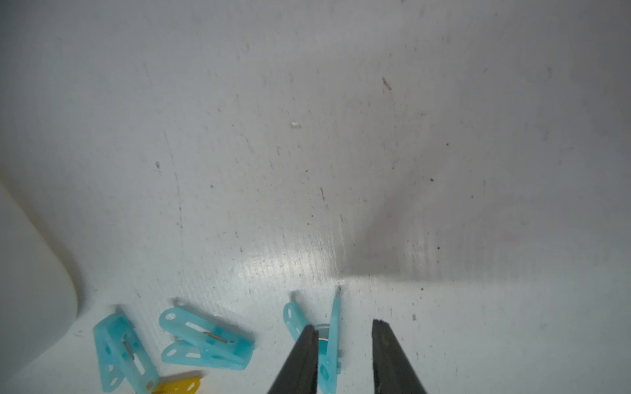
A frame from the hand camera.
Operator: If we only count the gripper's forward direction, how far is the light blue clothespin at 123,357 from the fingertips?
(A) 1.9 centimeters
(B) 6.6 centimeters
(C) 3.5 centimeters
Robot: A
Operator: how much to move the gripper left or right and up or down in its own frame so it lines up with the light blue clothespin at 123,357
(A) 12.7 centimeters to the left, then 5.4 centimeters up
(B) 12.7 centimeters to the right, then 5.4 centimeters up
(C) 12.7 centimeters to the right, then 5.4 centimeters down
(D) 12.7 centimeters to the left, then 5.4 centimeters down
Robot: D
